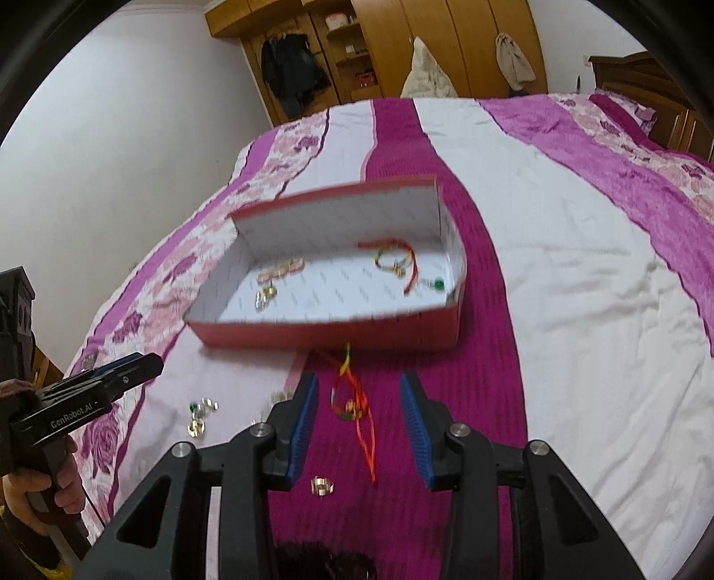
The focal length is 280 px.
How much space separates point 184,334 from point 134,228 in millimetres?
1600

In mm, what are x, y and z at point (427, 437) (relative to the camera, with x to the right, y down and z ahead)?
(21, 39, 75)

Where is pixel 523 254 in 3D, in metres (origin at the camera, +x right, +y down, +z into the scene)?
(0.178, -0.060, 0.251)

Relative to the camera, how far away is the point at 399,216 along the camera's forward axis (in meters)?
0.299

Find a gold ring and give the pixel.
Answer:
[322, 485]

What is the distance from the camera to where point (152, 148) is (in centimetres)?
126.0

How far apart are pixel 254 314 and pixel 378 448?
20.4cm

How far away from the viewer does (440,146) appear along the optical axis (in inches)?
24.53

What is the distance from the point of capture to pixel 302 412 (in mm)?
89

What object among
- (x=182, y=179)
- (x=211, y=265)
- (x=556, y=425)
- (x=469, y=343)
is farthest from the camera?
(x=182, y=179)

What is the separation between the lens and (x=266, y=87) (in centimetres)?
226.4

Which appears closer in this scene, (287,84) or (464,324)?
(464,324)

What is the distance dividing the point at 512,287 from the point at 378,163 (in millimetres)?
494

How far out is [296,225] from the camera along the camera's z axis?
332 mm

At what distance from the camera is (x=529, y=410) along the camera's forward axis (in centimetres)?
15.0

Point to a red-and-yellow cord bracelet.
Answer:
(355, 406)

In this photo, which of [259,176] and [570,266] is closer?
[570,266]

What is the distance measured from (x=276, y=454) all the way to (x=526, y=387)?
17.2cm

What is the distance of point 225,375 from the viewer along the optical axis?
9.59 inches
